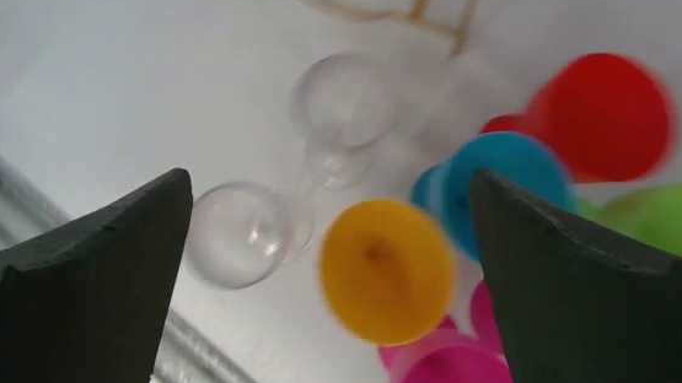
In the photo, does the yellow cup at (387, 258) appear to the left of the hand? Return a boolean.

false

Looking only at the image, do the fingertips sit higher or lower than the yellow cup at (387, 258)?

higher

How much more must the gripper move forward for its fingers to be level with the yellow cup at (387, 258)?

5.6 centimetres

